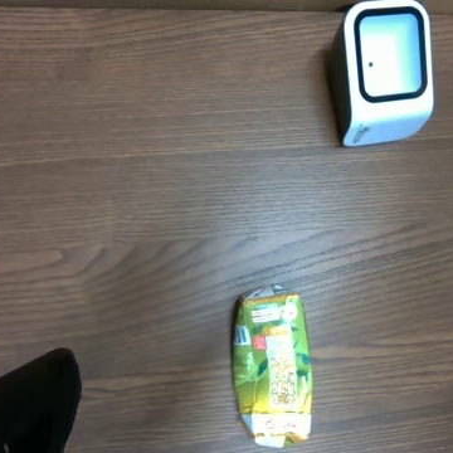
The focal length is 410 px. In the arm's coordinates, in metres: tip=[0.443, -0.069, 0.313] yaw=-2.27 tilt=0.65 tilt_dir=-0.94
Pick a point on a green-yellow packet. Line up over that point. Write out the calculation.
Green-yellow packet: pixel (273, 373)
Going straight down, the gripper lands at: (227, 315)
Error right in the picture ~ 0.043 m
Error up in the picture ~ -0.049 m
Picture right, in the arm's axes = (cos(yaw), sin(yaw)) = (cos(-2.27), sin(-2.27)) = (-0.644, -0.765)
Picture up, in the arm's axes = (-sin(yaw), cos(yaw)) = (0.765, -0.644)
Move = error right * picture right + error up * picture up = 0.043 * (-0.644, -0.765) + (-0.049) * (0.765, -0.644) = (-0.065, -0.001) m
New position = tip + move = (0.443, -0.069) + (-0.065, -0.001) = (0.378, -0.070) m
Length of the move = sqrt((-0.065)**2 + (-0.001)**2) = 0.065 m
Already lined up (within 0.02 m)? 0.065 >= 0.02, so no
